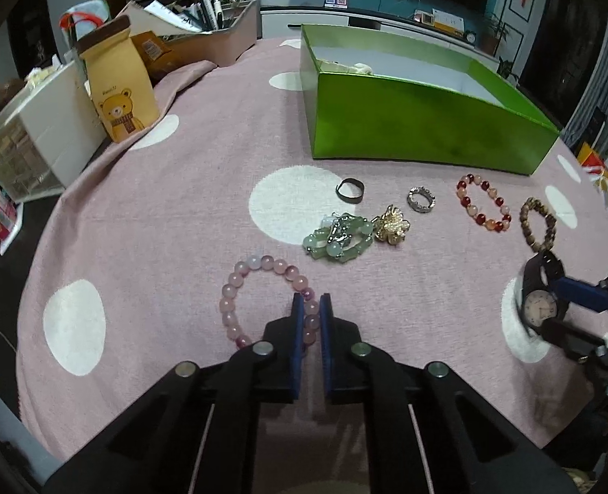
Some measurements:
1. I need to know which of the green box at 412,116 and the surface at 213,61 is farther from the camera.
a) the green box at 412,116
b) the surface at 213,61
b)
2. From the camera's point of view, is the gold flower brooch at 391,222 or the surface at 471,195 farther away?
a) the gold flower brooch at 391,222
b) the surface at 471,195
b)
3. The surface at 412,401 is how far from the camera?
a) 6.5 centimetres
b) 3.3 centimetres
a)
